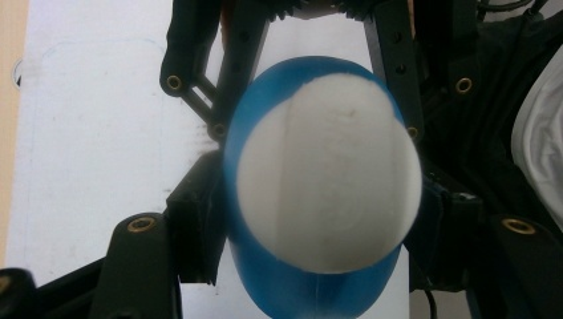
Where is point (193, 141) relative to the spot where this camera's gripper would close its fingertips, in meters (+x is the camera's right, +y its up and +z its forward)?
(-0.118, 0.028, 0.243)

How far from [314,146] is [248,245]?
3.8 centimetres

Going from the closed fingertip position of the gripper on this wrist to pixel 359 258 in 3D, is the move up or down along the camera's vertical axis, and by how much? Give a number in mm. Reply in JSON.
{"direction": "down", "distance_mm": 18}

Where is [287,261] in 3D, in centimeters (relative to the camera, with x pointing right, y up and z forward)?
(0.2, -2.5, 7.1)

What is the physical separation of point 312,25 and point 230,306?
352mm

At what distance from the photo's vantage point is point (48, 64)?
384 mm

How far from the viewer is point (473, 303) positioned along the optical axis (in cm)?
7.1

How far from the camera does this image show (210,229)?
7.8 centimetres

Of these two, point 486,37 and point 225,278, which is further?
point 486,37

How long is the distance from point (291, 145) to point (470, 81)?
68 mm

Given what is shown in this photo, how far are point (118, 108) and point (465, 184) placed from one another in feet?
1.66

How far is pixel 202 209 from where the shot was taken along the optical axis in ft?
0.24

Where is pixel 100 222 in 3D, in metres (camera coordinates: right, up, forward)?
(-0.225, -0.080, 0.357)

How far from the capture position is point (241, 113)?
8.9 centimetres

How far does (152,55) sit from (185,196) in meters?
0.36

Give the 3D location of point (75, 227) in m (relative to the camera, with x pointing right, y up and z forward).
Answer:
(-0.259, -0.087, 0.360)

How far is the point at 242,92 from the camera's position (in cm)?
9.4

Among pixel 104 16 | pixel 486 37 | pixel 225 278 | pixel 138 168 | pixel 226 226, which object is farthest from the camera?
pixel 486 37

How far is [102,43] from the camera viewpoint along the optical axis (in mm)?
380

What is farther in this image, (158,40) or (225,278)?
(158,40)

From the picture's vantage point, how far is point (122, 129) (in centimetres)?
36.6

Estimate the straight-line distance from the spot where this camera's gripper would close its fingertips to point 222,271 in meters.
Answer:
0.27

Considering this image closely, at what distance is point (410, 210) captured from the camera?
71mm

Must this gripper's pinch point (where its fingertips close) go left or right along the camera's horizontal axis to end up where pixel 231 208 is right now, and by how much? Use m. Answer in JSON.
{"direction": "left", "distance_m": 0.025}

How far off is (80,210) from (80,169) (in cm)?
5.2

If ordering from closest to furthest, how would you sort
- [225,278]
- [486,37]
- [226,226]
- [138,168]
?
[226,226] → [225,278] → [138,168] → [486,37]

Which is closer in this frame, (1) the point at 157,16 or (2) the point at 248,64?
(2) the point at 248,64
